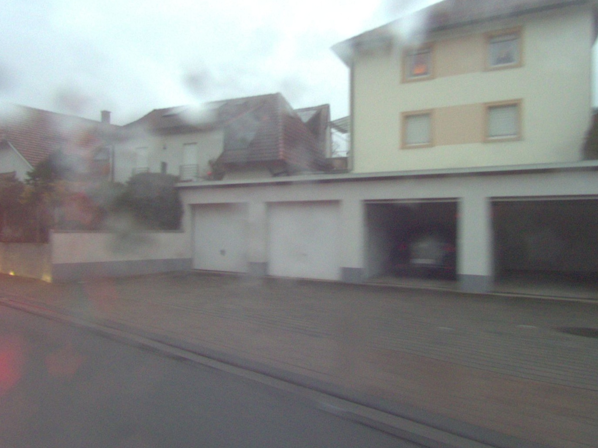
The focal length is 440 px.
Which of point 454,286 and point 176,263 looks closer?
point 454,286

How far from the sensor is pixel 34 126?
31.9 m

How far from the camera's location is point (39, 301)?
897cm

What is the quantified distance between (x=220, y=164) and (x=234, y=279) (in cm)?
673

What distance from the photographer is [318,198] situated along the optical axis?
38.2 ft

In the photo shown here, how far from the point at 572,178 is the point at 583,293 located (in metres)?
2.65

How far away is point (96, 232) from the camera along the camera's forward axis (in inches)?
470

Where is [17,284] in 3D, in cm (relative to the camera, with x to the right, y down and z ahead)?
(-762, 159, 1145)

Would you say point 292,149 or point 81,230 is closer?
point 81,230

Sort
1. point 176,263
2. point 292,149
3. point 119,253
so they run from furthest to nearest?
point 292,149 → point 176,263 → point 119,253

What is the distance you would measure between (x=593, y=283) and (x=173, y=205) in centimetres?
1196

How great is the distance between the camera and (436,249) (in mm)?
11498

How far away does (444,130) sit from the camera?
61.1 ft

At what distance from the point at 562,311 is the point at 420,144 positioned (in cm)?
1216

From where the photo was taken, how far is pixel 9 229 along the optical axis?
1347 centimetres

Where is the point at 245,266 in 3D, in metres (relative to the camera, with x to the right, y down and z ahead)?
(-1.62, 1.25, 13.03)

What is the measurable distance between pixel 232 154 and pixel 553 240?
14.5 metres

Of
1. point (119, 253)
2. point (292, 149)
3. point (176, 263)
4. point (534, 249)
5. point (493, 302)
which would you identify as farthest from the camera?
point (292, 149)

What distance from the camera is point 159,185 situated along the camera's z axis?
1310cm

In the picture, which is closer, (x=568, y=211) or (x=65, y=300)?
(x=65, y=300)

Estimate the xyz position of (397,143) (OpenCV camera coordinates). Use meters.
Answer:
(4.34, -3.47, 19.47)

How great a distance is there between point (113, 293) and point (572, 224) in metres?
13.7

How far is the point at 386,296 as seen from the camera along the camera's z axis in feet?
31.9
